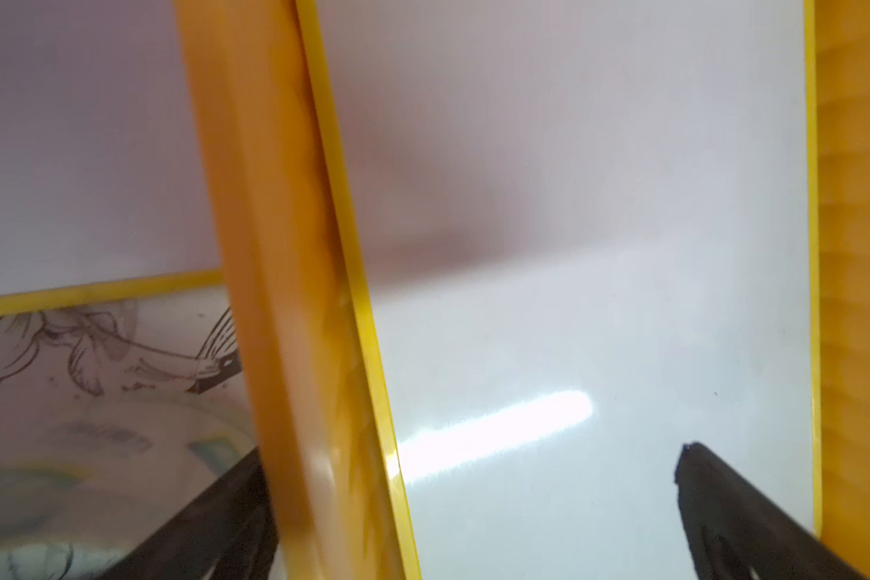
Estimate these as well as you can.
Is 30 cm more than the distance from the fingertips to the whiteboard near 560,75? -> Yes.
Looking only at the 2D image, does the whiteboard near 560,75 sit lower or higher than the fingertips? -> Higher.
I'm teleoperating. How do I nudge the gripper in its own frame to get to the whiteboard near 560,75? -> Right: 2.7 cm; up: 7.4 cm; forward: 8.7 cm.
